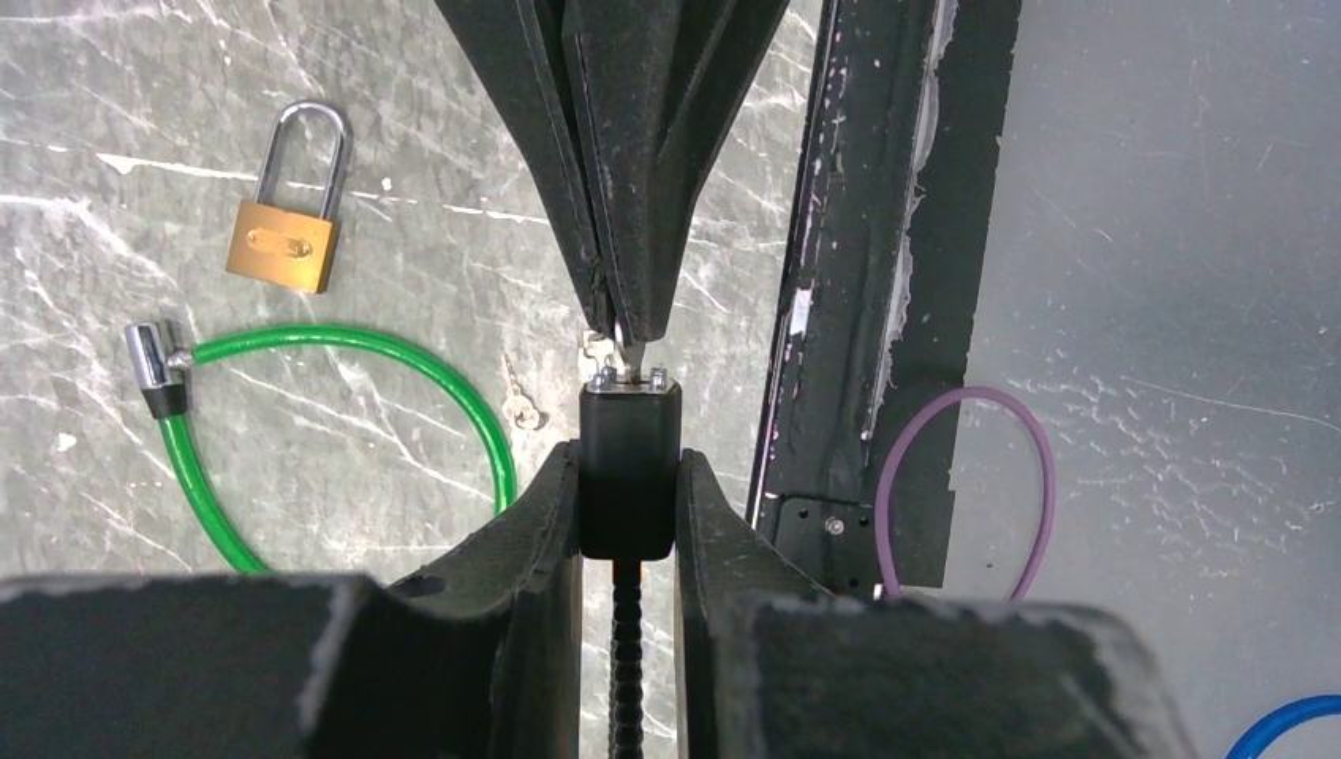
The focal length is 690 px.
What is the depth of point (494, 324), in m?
0.43
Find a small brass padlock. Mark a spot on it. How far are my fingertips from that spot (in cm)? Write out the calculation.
Where the fingertips would meet: pixel (640, 464), depth ≈ 14.9 cm
Small brass padlock: pixel (282, 252), depth ≈ 41.1 cm
Forward = object depth − fingertip depth = 41.1 − 14.9 = 26.2 cm
Right of the fingertips ≈ -22.8 cm
Down from the fingertips ≈ -9.7 cm
Straight-line distance = √(forward² + right² + down²) = √(26.2² + (-22.8)² + (-9.7)²) = 36.1 cm
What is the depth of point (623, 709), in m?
0.12
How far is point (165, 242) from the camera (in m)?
0.42
